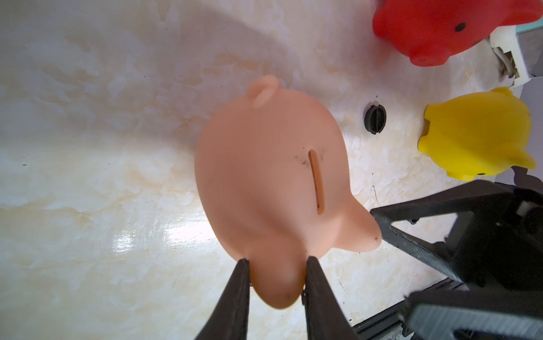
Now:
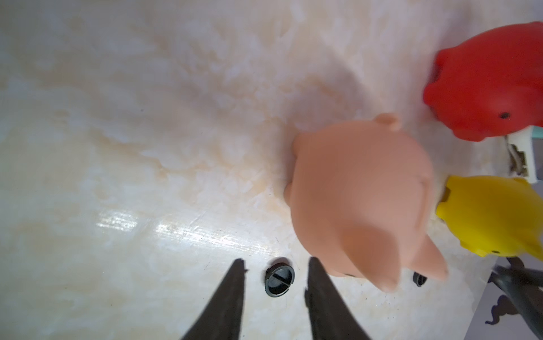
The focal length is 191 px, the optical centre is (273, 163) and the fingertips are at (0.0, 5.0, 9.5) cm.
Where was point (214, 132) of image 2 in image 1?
[124, 158]
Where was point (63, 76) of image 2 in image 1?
out of view
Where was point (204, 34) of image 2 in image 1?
[60, 53]
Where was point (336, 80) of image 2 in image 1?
[255, 48]
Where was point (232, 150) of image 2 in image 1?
[154, 168]
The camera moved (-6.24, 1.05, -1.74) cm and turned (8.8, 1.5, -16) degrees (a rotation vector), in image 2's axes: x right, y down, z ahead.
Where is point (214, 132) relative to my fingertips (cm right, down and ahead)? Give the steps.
In image 1: (124, 158)
Lens distortion: small
With the camera's turn undone = (124, 158) rotated by (-8.8, -1.5, 16) degrees = (120, 145)
Shift in x = 120 − 214 = -94 px
Pixels from centre = 120 − 273 = -153 px
Depth = (focal length × move right − pixels from centre × move ahead) / shift = (191 × (-6.24) − (-153) × (-1.74)) / (-94) = (-1191.84 − 266.22) / (-94) = -1458.06 / (-94) = 15.5 cm
Right of the camera ≈ -4.8 cm
Down from the camera ≈ -2.3 cm
From the fingertips = (right, down, depth) − fingertips = (-4.8, -2.3, 15.5) − (0.0, 5.0, 9.5) = (-4.8, -7.3, 6.0) cm
Between the fingers? no
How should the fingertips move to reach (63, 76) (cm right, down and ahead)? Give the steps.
In image 1: out of view, so can't triangulate
Depth by eye ≈ 11.3 cm
Right of the camera ≈ -12.6 cm
Down from the camera ≈ -4.8 cm
From the fingertips = (right, down, depth) − fingertips = (-12.6, -4.8, 11.3) − (0.0, 5.0, 9.5) = (-12.6, -9.8, 1.8) cm
Between the fingers? no
